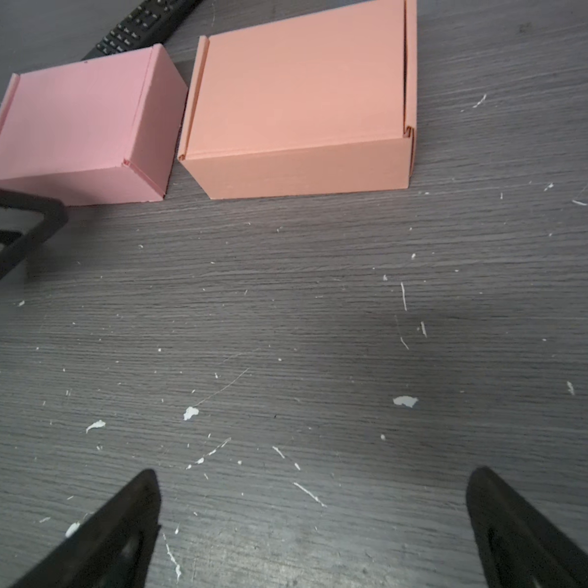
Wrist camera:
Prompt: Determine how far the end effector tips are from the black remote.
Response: Approximately 0.388 m.

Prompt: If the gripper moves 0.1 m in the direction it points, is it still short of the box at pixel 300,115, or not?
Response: yes

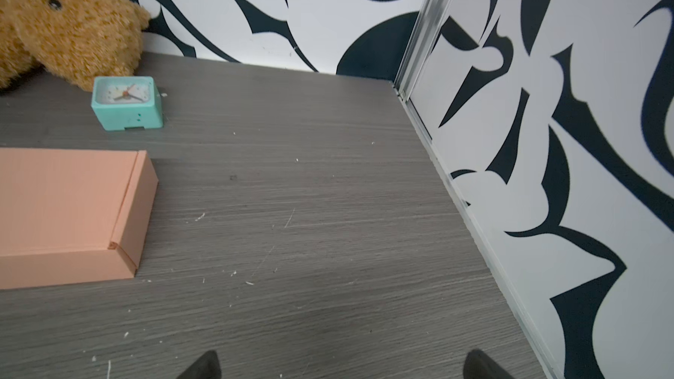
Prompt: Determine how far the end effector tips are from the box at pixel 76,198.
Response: Approximately 0.256 m.

